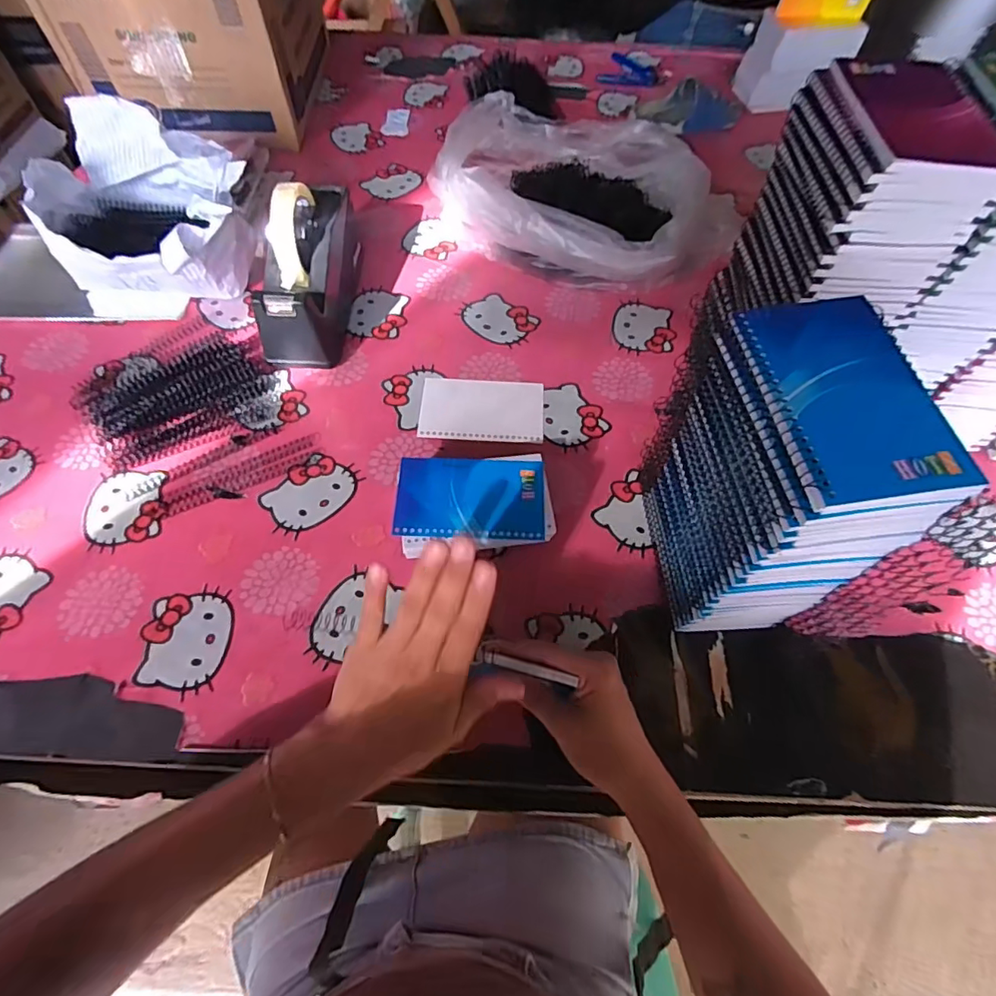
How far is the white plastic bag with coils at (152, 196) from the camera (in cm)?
59.9
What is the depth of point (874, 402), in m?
0.28
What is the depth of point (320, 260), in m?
0.54
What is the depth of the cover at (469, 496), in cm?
46.8
